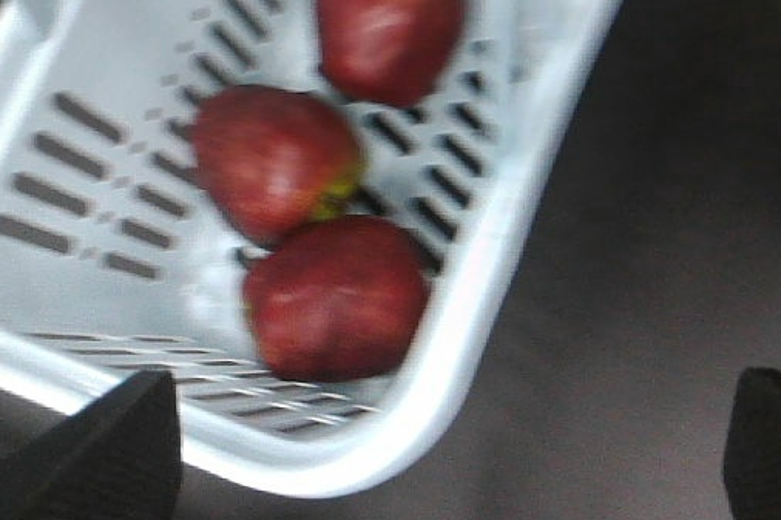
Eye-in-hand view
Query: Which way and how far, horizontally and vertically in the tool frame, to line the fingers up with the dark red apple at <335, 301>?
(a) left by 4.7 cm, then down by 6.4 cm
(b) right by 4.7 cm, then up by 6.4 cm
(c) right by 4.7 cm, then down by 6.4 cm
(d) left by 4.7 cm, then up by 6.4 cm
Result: (a)
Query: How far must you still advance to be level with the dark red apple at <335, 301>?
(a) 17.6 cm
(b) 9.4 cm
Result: (a)
